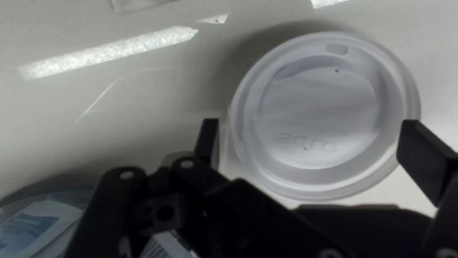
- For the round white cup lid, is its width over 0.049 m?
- Yes.
